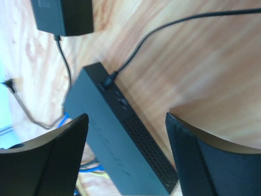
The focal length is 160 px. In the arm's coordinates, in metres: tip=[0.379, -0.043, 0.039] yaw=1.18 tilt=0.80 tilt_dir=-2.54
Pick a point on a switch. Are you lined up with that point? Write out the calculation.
Switch: at (110, 143)
Spot straight below the gripper: (143, 108)
Offset right in the picture ≈ -0.029 m
Offset up in the picture ≈ -0.049 m
Picture right, in the arm's axes = (cos(yaw), sin(yaw)) = (cos(1.18), sin(1.18)) = (0.381, 0.925)
Picture up, in the arm's axes = (-sin(yaw), cos(yaw)) = (-0.925, 0.381)
Move = offset right * picture right + offset up * picture up = -0.029 * (0.381, 0.925) + (-0.049) * (-0.925, 0.381) = (0.034, -0.045) m
Goal = tip + move = (0.379, -0.043) + (0.034, -0.045) = (0.413, -0.088) m
Length of the move = sqrt(0.034^2 + (-0.045)^2) = 0.056 m
Lined up (within 0.02 m)? 0.056 >= 0.02, so no
